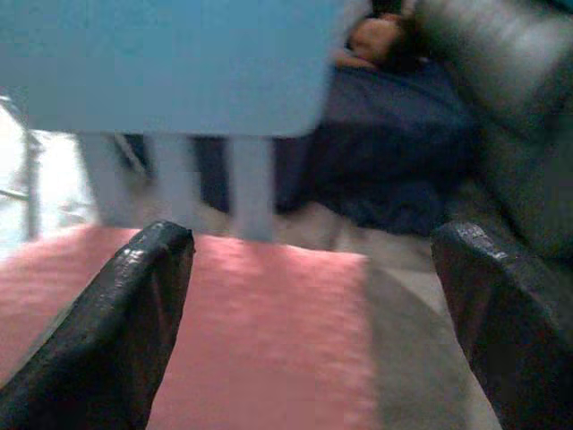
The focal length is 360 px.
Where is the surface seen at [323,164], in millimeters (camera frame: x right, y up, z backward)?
(85, 115, -845)

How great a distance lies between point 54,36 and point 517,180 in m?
0.836

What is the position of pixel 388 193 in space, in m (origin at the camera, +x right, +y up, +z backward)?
(0.239, 0.049, -0.854)

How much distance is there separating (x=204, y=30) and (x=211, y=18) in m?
0.013

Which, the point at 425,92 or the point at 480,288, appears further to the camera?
the point at 425,92

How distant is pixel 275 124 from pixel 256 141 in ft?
0.095

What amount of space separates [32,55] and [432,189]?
78.2 centimetres

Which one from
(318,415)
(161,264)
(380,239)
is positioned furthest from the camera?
(380,239)

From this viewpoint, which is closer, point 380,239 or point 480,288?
point 480,288

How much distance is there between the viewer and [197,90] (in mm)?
351

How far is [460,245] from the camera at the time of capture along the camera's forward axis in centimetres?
8.6

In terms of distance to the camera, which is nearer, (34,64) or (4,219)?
(34,64)

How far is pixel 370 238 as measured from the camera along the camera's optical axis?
83.9 cm

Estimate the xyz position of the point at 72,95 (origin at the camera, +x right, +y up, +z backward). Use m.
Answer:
(-0.218, 0.120, -0.363)

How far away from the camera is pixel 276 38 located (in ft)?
1.055

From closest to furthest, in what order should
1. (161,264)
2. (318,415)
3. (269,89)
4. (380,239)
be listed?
(161,264), (318,415), (269,89), (380,239)

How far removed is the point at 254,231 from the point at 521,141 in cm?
63.5

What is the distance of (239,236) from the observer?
432 millimetres

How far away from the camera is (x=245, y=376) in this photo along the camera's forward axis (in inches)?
11.56

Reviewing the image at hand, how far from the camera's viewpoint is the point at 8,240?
802mm

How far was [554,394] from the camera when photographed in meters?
0.061

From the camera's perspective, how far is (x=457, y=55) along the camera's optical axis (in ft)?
2.865

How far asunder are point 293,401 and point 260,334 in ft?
0.200
